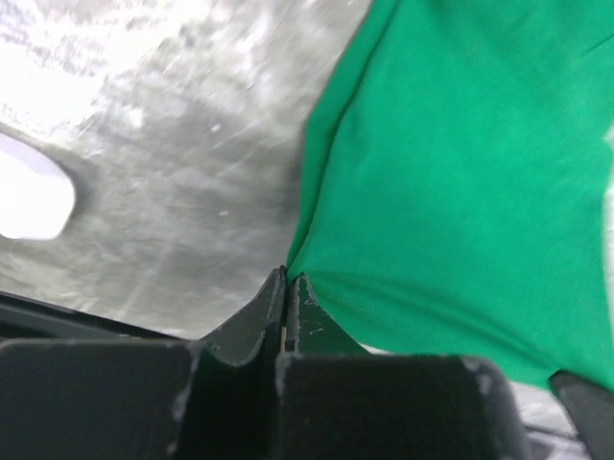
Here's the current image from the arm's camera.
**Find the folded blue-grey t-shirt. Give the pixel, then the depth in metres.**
There isn't a folded blue-grey t-shirt in this view.

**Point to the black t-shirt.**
The camera can't see the black t-shirt from here.

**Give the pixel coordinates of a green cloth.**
(460, 183)

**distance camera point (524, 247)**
approx. 0.255 m

